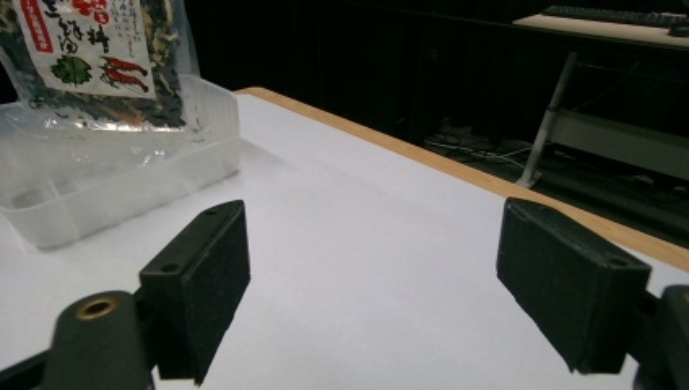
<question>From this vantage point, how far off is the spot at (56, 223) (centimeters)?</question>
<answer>30 centimeters</answer>
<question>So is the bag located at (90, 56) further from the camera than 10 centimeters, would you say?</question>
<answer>yes</answer>
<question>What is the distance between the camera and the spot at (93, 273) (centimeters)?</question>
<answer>29 centimeters</answer>
